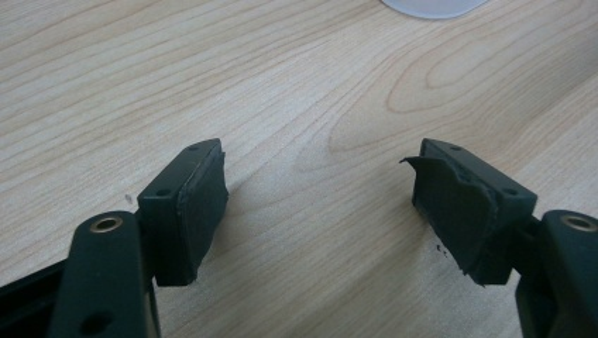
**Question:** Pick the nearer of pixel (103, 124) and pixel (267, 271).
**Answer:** pixel (267, 271)

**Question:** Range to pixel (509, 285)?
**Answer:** 3.7 in

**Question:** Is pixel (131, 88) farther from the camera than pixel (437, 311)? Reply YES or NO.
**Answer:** YES

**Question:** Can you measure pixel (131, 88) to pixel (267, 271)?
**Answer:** 3.7 in

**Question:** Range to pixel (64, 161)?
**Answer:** 4.5 in

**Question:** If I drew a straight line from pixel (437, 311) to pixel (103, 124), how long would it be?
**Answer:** 5.4 in

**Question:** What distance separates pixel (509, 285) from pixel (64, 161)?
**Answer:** 6.3 in

